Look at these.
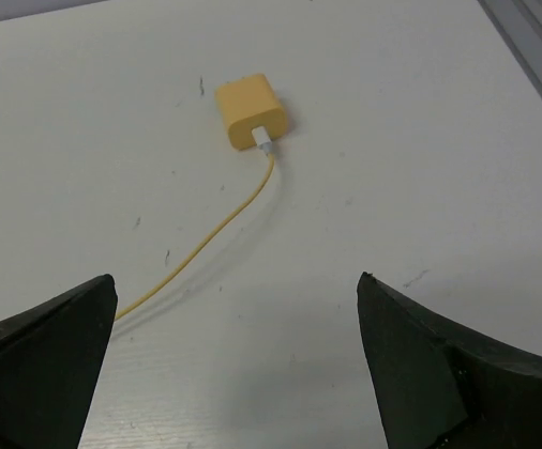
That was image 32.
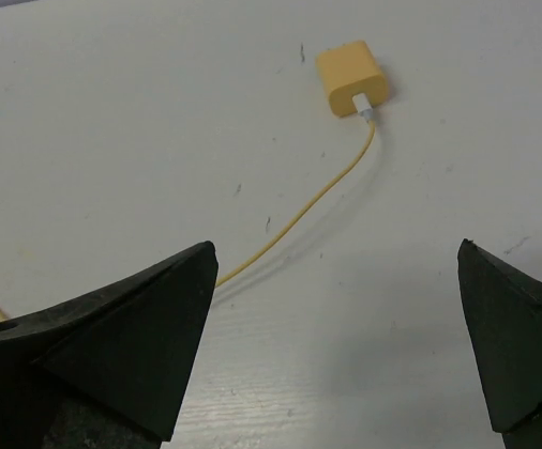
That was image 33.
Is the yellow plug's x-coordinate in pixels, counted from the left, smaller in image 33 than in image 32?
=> No
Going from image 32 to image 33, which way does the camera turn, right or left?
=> Left
